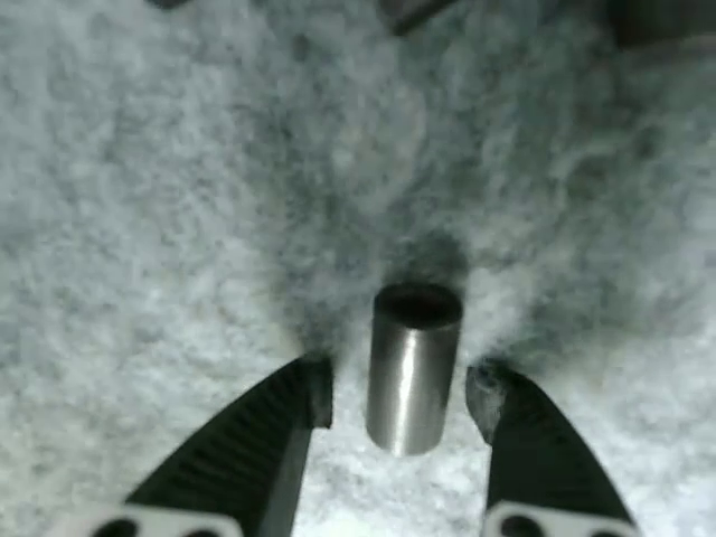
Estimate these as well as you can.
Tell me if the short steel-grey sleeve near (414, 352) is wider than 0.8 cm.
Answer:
yes
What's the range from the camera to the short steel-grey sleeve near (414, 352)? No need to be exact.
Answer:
~11 cm
